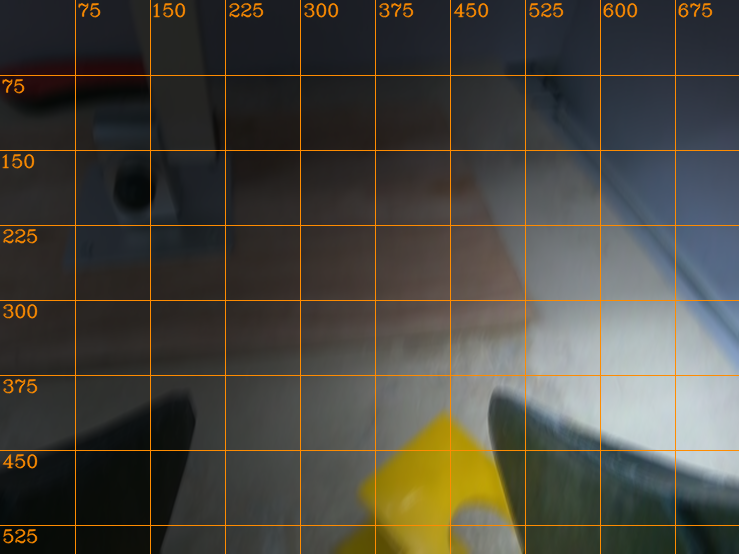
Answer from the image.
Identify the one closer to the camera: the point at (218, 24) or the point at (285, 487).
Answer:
point at (285, 487)
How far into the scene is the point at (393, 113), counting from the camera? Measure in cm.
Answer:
41.0
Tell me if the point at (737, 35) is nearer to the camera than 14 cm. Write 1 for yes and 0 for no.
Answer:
0
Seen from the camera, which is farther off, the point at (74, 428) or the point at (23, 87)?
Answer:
point at (23, 87)
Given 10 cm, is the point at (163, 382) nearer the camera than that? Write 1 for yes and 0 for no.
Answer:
0
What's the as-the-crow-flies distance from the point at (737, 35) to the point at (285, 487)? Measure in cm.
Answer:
39.2
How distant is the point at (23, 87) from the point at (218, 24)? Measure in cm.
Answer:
16.6
